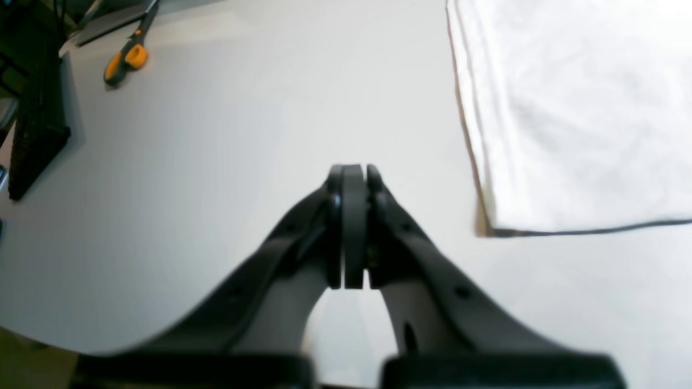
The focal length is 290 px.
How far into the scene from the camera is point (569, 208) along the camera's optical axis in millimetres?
149

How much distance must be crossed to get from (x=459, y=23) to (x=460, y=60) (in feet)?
0.14

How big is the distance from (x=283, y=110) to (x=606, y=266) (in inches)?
10.28

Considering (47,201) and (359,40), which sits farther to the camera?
(47,201)

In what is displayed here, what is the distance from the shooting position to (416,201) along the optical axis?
7.28 inches

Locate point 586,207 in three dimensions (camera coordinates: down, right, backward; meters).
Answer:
(0.005, 0.118, -0.146)

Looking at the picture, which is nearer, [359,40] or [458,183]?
[458,183]

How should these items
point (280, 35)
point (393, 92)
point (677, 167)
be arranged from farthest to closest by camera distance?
point (280, 35) → point (393, 92) → point (677, 167)

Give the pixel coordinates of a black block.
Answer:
(38, 124)

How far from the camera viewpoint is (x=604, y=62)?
17.3 cm

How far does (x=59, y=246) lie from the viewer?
34.8cm

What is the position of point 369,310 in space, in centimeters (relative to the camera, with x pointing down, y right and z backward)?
(6.5, 1.0, -16.8)

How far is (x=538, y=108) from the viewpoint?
17.8 centimetres

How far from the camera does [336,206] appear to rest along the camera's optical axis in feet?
0.32

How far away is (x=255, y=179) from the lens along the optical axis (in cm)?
25.7

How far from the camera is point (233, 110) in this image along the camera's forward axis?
31.5cm

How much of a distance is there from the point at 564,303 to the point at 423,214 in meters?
0.08

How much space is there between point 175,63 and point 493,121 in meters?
0.43
